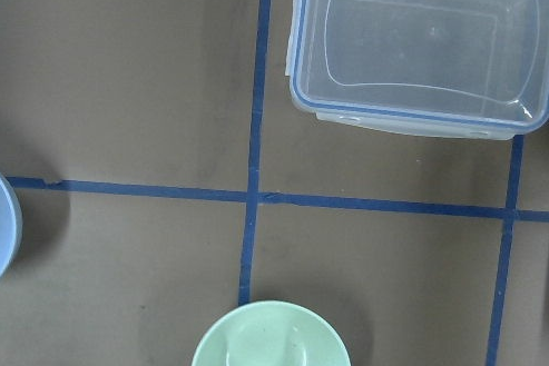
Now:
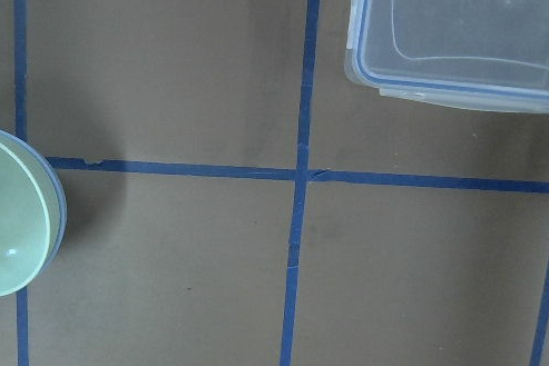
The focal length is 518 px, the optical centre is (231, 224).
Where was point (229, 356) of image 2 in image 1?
out of view
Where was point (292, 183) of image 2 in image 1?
[243, 204]
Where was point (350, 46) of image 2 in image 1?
[287, 73]
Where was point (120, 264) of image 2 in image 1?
[76, 281]
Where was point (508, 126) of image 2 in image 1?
[449, 153]
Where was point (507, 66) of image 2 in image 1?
[435, 92]
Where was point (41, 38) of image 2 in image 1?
[8, 65]
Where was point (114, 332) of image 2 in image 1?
[68, 349]
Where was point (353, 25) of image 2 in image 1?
[290, 53]
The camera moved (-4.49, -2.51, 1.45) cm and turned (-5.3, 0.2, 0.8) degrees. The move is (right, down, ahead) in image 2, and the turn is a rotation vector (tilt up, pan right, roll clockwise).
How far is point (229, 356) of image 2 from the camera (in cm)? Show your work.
Same point in image 1: out of view, so can't triangulate
Depth ≈ 48.1 cm
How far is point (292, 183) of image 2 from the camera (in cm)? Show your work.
Same point in image 1: (243, 204)
Lens distortion: small
Corrected for the turn = (243, 204) rotated by (5.3, -0.2, -0.8) degrees = (241, 156)
Parallax in x = 241 - 292 = -51 px
Pixels from centre = 241 - 231 = 10 px
Depth = (focal length · move right - pixels from centre · move ahead) / parallax = (518 · (-4.49) - 10 · 1.45) / (-51) = (-2325.82 - 14.5) / (-51) = -2340.32 / (-51) = 45.9 cm
